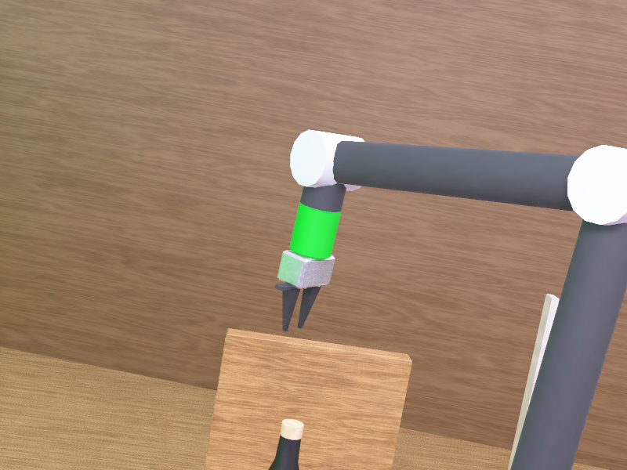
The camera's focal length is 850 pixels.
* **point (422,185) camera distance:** 1095 mm
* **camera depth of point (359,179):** 1186 mm
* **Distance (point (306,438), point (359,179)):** 1418 mm
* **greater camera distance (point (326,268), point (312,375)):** Point (312,375)
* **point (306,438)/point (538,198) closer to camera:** Point (538,198)
